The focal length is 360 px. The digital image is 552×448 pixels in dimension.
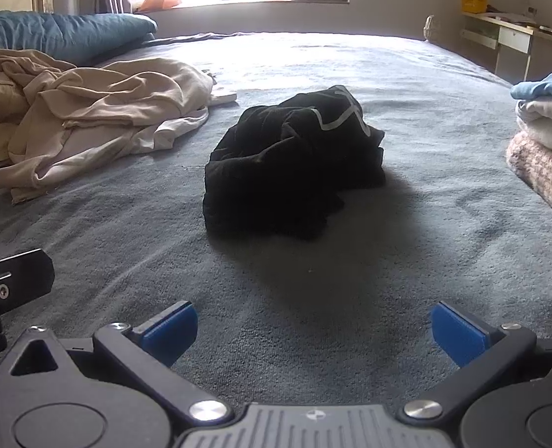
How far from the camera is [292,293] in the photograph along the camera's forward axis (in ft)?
0.915

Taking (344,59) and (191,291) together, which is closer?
(191,291)

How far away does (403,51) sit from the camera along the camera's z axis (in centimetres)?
111.3

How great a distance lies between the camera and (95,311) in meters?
0.269

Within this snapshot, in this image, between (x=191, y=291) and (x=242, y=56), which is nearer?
(x=191, y=291)

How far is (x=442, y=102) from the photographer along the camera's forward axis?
0.643 meters

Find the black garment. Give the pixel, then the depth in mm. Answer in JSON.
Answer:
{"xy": [292, 169], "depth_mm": 327}

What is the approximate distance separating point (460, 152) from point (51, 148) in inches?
24.19

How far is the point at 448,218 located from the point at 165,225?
28.5cm

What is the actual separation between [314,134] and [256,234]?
110mm

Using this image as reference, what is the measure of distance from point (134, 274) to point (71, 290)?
6.3cm

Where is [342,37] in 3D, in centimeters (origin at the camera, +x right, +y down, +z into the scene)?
(25.6, -75.9, 135.1)

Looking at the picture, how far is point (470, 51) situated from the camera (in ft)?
5.783

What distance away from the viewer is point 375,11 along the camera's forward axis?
6.218 feet

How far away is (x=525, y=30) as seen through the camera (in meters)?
1.220

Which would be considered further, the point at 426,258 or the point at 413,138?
the point at 413,138

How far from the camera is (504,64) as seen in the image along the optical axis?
4.831 ft

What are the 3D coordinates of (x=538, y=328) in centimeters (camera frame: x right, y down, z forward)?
(20.0, 8.4, 22.5)
